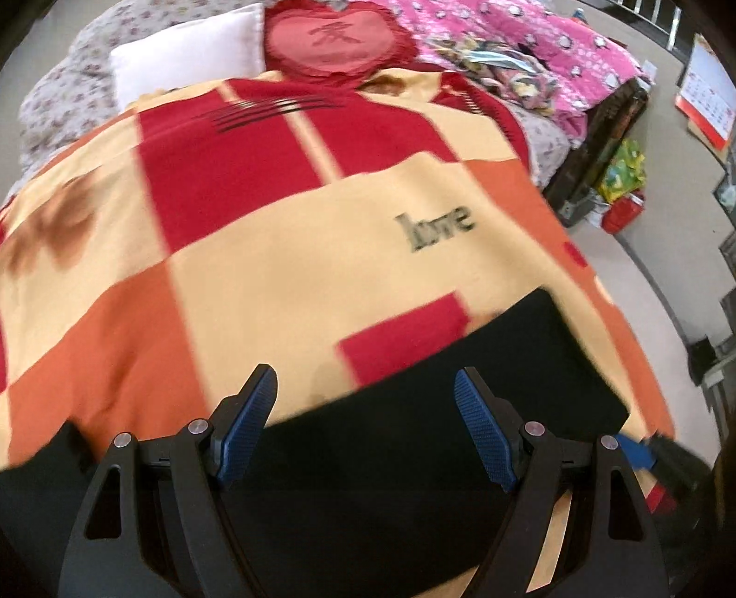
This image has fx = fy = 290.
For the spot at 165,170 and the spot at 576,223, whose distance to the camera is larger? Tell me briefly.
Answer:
The spot at 576,223, I'd say.
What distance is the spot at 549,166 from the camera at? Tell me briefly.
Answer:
About 0.573 m.
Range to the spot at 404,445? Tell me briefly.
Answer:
0.123 m from the camera.
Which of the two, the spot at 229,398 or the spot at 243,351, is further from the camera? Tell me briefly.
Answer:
The spot at 243,351 is more distant.
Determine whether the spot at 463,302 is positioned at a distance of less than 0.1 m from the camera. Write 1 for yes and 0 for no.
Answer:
0
